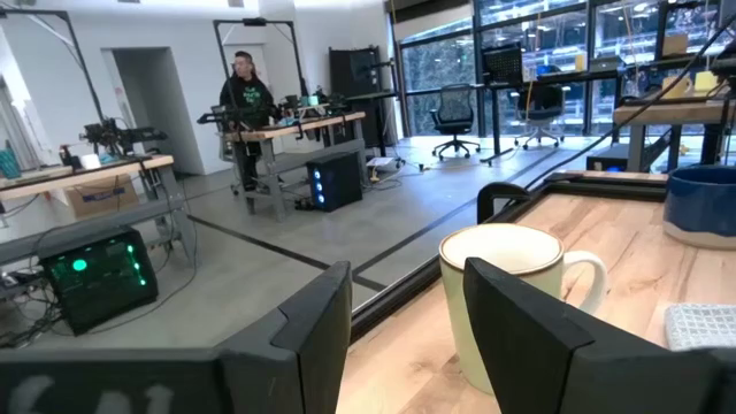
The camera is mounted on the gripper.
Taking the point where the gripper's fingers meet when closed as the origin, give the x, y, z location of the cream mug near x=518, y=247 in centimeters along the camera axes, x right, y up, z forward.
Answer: (10.3, -1.0, 17.7)
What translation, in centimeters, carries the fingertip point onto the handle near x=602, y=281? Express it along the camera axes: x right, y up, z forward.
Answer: (19.5, -4.4, 21.9)
